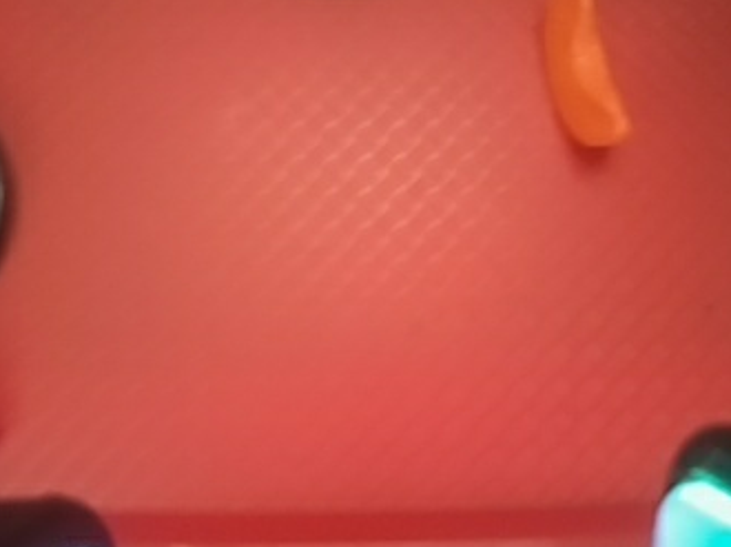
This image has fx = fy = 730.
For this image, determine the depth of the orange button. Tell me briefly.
The camera can't see the orange button from here.
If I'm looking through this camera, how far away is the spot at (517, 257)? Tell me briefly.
Its depth is about 28.0 centimetres.
